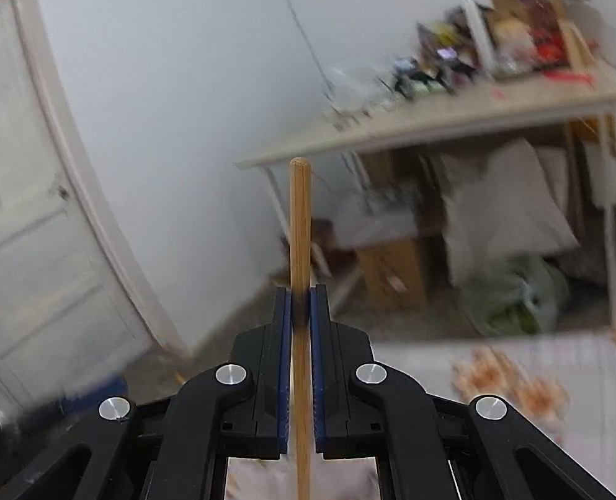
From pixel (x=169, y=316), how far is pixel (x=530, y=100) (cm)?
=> 154.0 centimetres
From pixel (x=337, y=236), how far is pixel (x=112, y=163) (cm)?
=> 93.6 centimetres
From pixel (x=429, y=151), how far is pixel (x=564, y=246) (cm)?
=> 93.9 centimetres
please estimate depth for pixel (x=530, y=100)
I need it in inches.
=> 27.1 inches
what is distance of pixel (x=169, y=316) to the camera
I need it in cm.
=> 157.8 centimetres
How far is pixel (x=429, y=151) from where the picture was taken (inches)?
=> 75.7 inches
